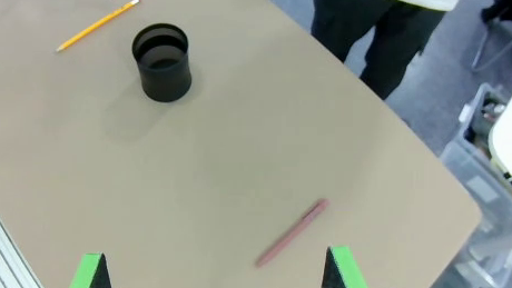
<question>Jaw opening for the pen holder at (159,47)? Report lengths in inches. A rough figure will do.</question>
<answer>The real width of the pen holder at (159,47) is roughly 3 inches.</answer>
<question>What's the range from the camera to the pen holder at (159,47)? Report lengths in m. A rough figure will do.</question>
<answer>From the viewpoint of this photo, the pen holder at (159,47) is 0.61 metres away.</answer>
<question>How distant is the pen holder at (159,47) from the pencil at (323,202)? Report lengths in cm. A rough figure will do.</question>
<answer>The pen holder at (159,47) lies at a distance from the pencil at (323,202) of about 34 centimetres.</answer>
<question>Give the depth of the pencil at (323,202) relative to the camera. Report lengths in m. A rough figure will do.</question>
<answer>From the viewpoint of this photo, the pencil at (323,202) is 0.58 metres away.</answer>
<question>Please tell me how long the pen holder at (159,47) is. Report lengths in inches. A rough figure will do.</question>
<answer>The maximum extent of the pen holder at (159,47) is roughly 5 inches.</answer>
